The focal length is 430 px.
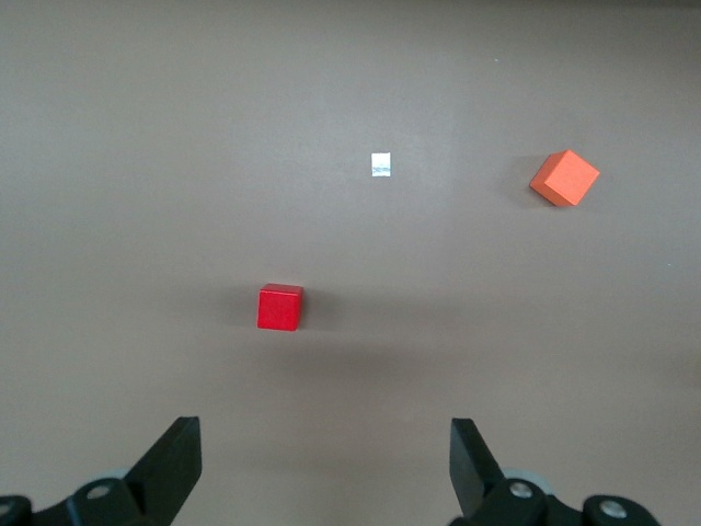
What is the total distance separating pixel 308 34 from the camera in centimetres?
53.1

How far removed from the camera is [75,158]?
0.551m

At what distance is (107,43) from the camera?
1.747 ft

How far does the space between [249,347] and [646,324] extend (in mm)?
547

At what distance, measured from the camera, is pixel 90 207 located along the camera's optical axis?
55.9 centimetres

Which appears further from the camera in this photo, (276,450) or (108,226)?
(276,450)

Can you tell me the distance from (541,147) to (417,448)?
44.4 cm

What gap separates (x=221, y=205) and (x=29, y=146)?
0.261 metres

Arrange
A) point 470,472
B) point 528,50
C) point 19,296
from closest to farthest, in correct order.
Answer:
1. point 470,472
2. point 528,50
3. point 19,296

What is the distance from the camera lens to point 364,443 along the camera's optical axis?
600 mm

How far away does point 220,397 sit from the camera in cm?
59.2

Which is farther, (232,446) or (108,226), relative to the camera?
(232,446)

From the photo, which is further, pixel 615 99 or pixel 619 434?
pixel 619 434

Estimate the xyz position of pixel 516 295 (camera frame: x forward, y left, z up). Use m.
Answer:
(0.573, -0.220, -0.037)

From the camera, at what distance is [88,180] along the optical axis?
55.4cm

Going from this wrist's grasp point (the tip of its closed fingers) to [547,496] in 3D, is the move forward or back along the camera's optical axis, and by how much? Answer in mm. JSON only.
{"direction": "back", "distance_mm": 61}

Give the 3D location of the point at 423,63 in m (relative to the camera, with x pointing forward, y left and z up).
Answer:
(0.536, -0.088, 0.260)

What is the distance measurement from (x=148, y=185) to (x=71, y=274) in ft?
0.534

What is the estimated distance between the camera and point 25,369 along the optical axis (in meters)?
0.587

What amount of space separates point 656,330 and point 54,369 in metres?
0.837

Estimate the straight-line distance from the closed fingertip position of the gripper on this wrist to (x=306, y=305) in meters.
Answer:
0.415

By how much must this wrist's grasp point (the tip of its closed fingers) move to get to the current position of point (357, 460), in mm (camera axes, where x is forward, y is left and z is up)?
(439, -16, -213)

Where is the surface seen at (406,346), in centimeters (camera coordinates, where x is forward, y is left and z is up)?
(58.3, -7.3, -10.8)

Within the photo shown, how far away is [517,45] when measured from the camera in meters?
0.533

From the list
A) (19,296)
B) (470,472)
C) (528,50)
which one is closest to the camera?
(470,472)

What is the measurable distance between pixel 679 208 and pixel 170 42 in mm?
697

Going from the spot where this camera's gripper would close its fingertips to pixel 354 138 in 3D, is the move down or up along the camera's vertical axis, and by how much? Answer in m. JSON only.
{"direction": "up", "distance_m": 0.229}
